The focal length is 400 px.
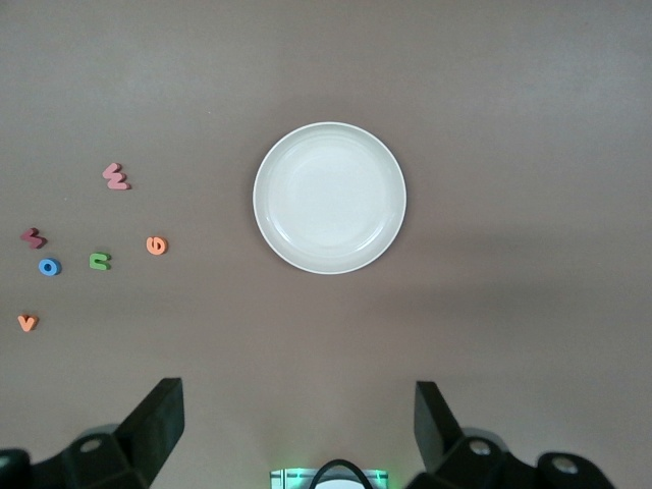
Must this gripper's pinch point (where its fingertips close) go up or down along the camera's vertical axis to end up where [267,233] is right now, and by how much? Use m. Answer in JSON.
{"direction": "up", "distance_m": 0.076}

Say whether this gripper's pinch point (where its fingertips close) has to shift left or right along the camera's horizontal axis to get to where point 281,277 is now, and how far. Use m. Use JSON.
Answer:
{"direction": "left", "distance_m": 0.056}

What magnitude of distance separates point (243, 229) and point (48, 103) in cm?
29.6

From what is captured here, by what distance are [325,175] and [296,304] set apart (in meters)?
0.190

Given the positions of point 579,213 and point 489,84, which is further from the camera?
point 579,213

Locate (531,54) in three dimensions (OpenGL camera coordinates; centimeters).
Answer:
(25.5, 24.1, -49.0)

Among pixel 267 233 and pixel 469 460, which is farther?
pixel 267 233

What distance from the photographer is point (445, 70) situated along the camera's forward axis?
0.495 m

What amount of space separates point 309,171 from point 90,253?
333mm

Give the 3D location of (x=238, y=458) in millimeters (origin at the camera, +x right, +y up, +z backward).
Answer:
(-149, -354, -651)

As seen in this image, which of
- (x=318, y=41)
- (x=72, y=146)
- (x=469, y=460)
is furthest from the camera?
(x=72, y=146)

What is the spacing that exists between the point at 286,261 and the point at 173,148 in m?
0.211

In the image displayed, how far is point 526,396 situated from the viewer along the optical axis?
24.37 inches

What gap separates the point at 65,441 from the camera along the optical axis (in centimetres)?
64.1

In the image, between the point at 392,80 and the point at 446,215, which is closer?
the point at 392,80

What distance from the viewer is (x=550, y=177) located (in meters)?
0.530

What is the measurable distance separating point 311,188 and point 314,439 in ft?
1.339

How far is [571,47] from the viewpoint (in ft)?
1.603

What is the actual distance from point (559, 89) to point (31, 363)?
85.2 centimetres

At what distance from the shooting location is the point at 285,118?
1.671 feet

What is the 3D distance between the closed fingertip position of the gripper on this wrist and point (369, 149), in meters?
0.395

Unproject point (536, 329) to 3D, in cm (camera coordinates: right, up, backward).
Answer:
(31.3, -12.6, -58.9)

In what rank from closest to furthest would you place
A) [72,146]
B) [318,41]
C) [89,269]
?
[318,41] < [72,146] < [89,269]

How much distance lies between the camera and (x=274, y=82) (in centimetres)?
49.8

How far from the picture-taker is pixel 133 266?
0.561 metres

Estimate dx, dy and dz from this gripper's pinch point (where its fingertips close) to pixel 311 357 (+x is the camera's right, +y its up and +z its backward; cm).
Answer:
(-1.6, -10.9, -43.6)

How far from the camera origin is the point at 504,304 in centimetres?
57.8
